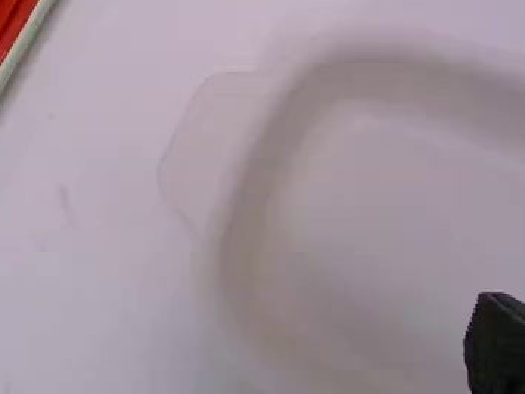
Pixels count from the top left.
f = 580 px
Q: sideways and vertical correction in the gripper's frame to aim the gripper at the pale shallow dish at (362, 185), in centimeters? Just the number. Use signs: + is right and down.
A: 7.1, 6.1
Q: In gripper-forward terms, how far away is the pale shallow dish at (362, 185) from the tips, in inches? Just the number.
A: 5.5
